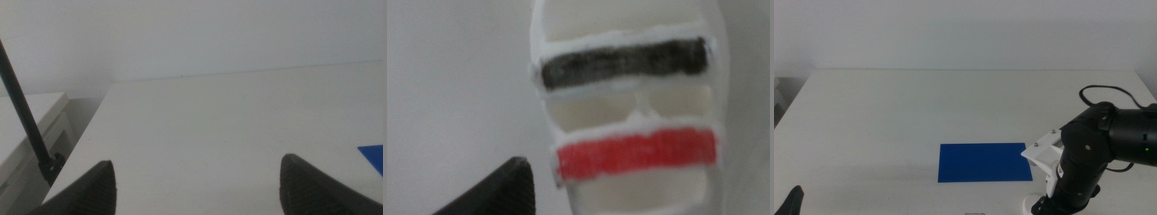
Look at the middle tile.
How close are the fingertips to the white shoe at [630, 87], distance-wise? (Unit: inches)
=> 1.7
